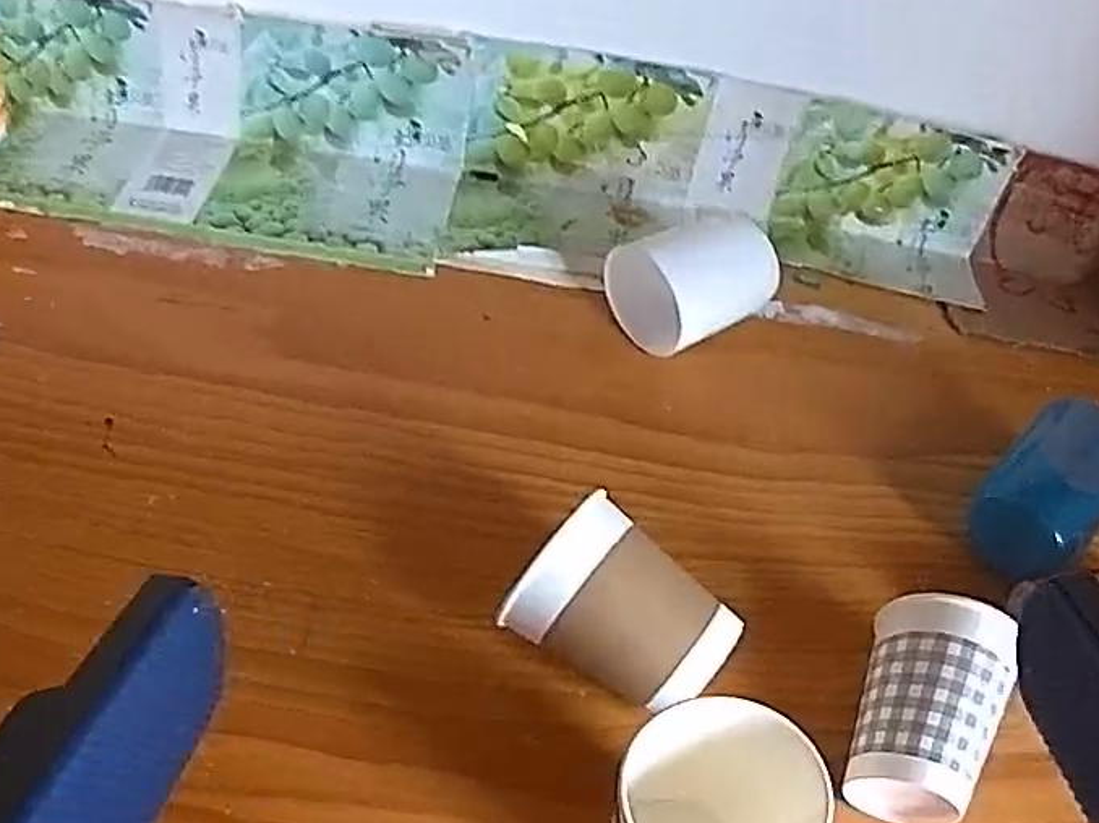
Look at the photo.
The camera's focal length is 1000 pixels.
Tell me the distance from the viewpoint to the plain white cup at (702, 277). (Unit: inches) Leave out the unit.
21.3

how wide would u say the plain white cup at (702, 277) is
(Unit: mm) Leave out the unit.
61

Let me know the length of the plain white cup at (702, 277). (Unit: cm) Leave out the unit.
10.0

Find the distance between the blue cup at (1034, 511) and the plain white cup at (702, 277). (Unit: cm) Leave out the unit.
21.6

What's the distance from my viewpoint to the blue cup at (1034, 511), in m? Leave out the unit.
0.458

